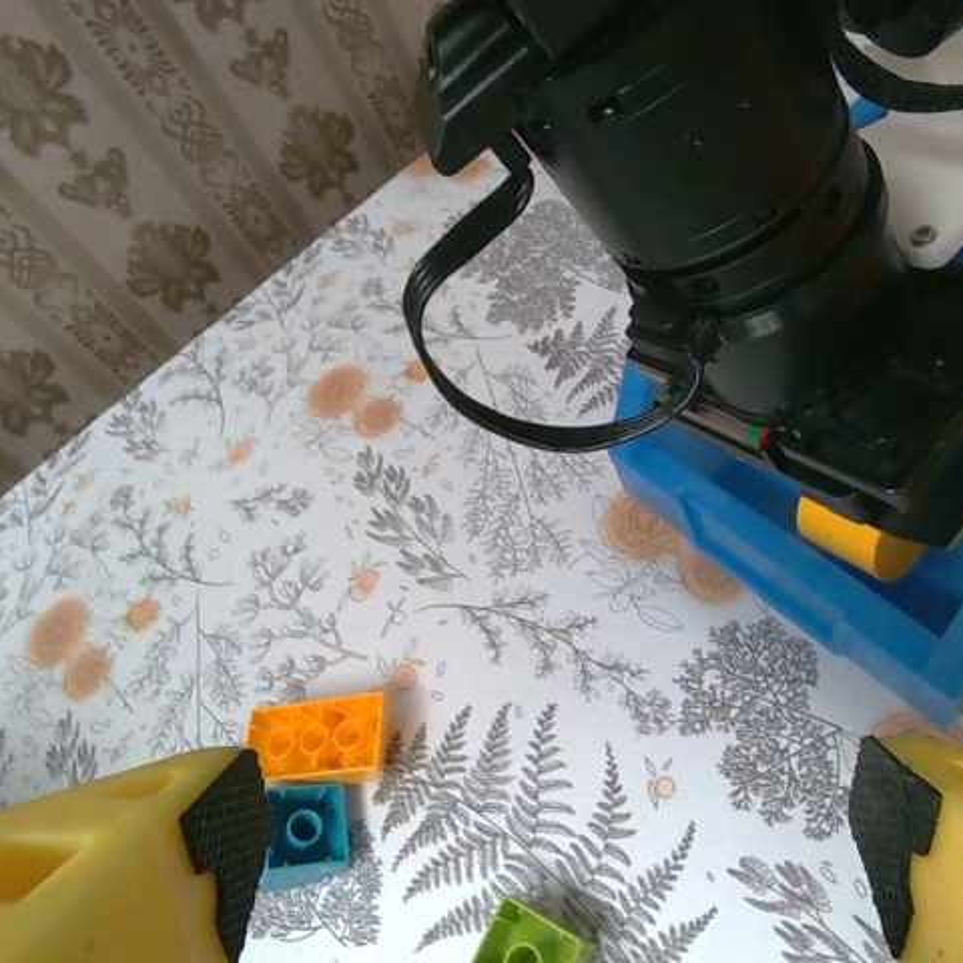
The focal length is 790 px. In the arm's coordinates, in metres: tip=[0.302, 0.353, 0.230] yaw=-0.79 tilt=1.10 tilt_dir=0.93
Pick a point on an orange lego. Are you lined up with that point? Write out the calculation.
Orange lego: pixel (317, 735)
Where the gripper would land if lowered vertically: (741, 954)
Gap right in the image ≈ -0.160 m
Gap up in the image ≈ 0.086 m
Image right, in the arm's axes = (cos(yaw), sin(yaw)) = (cos(-0.79), sin(-0.79)) = (0.704, -0.710)
Image up, in the arm's axes = (-sin(yaw), cos(yaw)) = (0.710, 0.704)
Move = gap right · image right + gap up · image up = -0.160 · (0.704, -0.710) + 0.086 · (0.710, 0.704) = (-0.052, 0.174) m
New position = tip + move = (0.302, 0.353) + (-0.052, 0.174) = (0.250, 0.527) m
Length of the move = √((-0.052)² + 0.174²) = 0.182 m
Lined up (within 0.02 m)? 0.182 ≥ 0.02, so no
